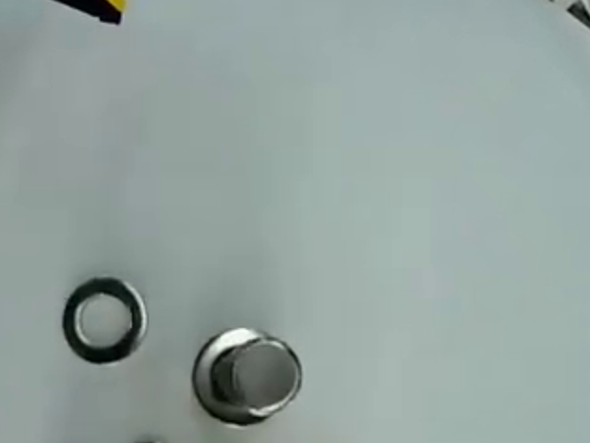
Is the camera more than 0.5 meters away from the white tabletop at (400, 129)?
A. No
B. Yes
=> A
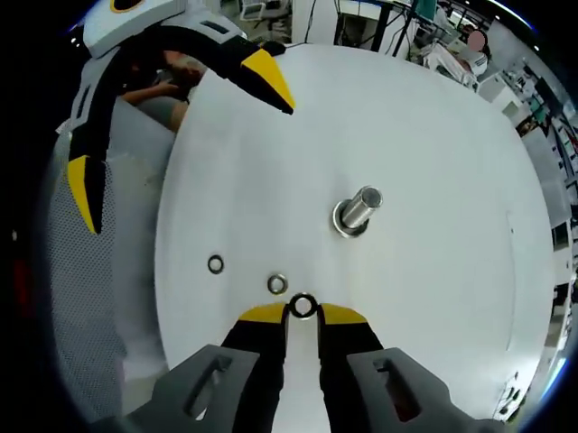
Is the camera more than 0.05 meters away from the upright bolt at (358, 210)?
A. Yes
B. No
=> A
